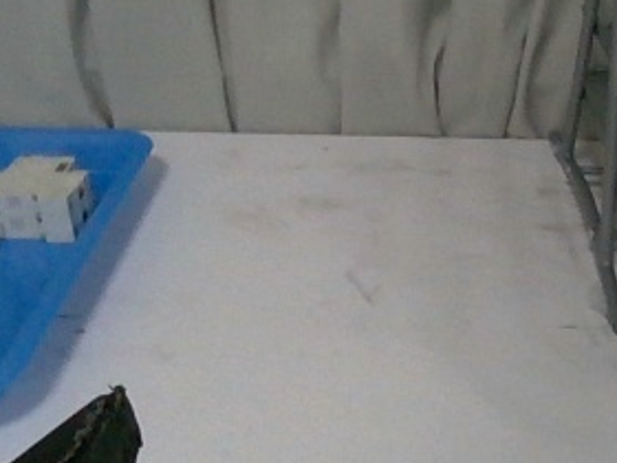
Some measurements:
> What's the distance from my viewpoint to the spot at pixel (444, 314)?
The depth is 21 in.
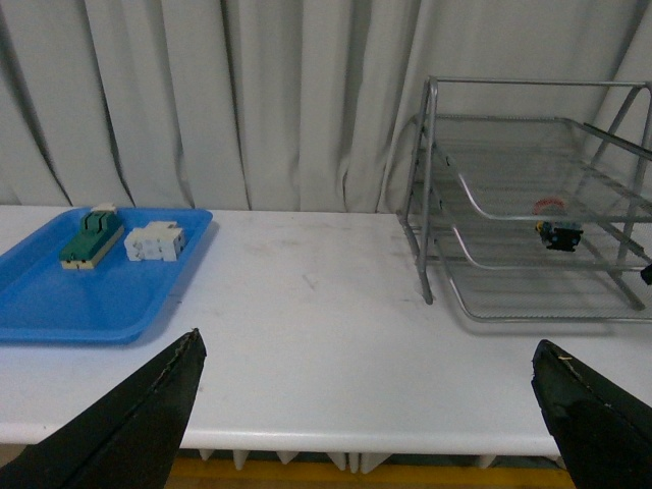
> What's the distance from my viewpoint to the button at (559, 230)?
The depth is 20 in.
